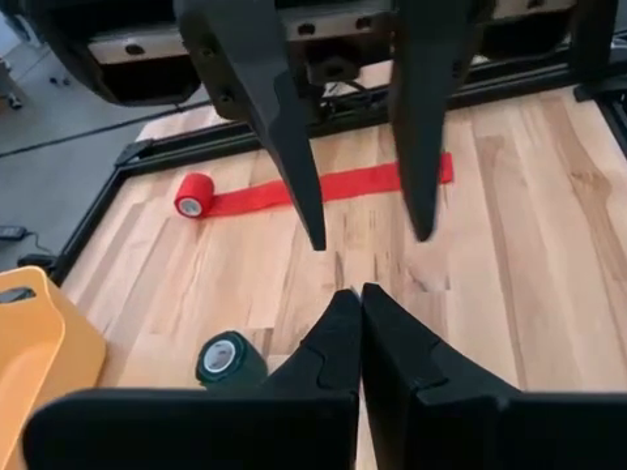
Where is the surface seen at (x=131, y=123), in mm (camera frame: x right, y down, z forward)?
(-1345, -823, 3133)

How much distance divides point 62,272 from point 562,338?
0.639 m

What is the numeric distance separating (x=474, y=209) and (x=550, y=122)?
0.533 ft

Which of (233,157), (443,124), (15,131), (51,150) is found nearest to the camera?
(443,124)

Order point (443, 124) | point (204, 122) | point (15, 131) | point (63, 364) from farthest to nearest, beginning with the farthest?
1. point (15, 131)
2. point (204, 122)
3. point (63, 364)
4. point (443, 124)

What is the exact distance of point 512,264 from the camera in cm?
39.4

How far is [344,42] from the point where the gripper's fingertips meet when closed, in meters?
0.105

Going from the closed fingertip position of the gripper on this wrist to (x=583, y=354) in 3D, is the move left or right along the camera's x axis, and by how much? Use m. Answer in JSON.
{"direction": "right", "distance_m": 0.198}

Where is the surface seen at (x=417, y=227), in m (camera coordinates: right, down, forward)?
(0.030, -0.002, 0.120)

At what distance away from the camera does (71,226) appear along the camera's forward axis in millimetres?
2412

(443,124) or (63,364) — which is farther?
(63,364)

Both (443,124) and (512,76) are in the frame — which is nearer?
(443,124)

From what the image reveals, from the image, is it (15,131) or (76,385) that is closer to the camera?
(76,385)

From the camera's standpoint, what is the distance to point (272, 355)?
415 mm

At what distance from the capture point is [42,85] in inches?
182.26

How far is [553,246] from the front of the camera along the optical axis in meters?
0.392

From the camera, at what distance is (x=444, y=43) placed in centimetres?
12.3

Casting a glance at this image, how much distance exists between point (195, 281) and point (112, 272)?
0.152m

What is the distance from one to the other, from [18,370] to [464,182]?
575 mm

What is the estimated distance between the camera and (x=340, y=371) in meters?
0.064

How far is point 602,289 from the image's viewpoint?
13.77 inches

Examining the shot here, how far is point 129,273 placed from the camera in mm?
578

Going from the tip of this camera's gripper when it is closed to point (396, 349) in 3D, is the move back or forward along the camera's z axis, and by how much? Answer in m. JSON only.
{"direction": "back", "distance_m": 0.038}

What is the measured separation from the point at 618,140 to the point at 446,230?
8.47 inches

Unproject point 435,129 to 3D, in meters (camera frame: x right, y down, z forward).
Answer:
(0.035, -0.030, 0.121)

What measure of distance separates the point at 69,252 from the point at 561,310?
0.645 metres

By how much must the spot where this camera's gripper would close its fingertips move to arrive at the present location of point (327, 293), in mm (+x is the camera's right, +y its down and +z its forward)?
(3, 41, 334)
